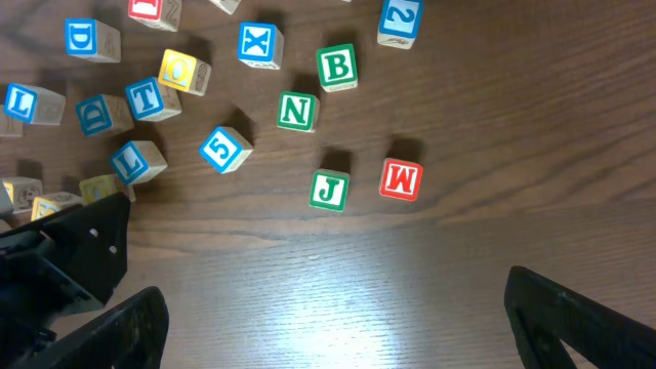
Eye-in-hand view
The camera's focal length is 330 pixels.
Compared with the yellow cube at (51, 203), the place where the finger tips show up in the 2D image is lower.
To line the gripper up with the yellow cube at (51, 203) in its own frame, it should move 26.0 centimetres left and 7.6 centimetres down.
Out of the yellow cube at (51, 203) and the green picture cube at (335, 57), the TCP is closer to the green picture cube.
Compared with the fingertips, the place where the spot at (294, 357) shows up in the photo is lower.
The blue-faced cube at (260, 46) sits 23.5 centimetres from the gripper's fingertips.
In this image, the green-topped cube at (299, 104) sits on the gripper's left.
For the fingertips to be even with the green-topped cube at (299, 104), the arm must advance 20.4 centimetres.
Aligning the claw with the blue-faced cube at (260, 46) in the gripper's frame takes 5.4 centimetres left and 6.0 centimetres up.
